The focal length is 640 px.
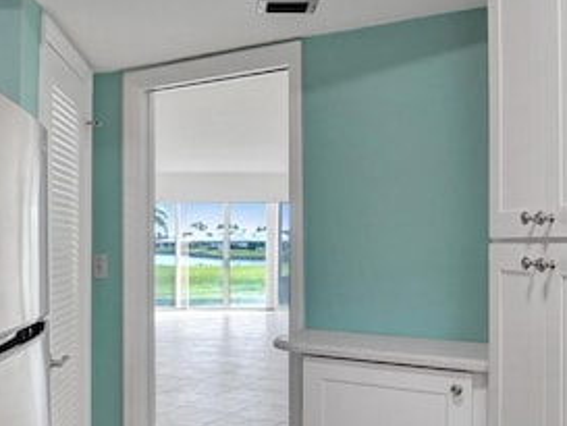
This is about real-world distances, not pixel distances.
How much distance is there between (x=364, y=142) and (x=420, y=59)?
0.34 m

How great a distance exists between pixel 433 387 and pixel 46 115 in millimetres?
1507

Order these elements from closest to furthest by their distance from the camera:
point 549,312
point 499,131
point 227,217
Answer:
point 549,312, point 499,131, point 227,217

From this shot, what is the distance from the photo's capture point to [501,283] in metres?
1.74

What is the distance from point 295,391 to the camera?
236 cm

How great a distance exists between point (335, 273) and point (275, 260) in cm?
956

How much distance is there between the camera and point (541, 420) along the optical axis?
1513 millimetres

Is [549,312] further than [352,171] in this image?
No

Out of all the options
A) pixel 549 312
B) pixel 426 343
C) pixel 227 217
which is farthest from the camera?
pixel 227 217

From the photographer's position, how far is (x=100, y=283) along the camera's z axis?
2.81m

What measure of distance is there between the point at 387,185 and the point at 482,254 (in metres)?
0.41

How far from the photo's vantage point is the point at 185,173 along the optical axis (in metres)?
11.2

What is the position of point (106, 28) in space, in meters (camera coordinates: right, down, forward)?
(-0.65, -0.67, 2.34)

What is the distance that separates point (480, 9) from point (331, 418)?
143 cm

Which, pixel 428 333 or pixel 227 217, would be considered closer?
pixel 428 333

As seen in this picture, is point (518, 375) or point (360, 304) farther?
point (360, 304)

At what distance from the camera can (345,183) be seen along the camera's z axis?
2.47m

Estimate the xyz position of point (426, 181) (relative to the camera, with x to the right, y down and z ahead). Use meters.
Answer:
(0.49, -0.10, 2.34)

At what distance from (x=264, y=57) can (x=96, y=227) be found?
105 centimetres

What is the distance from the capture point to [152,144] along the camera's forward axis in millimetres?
2945

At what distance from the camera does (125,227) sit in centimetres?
281

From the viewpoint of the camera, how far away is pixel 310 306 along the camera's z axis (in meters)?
2.49

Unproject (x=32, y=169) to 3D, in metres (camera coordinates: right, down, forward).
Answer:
(-0.64, -0.11, 1.58)
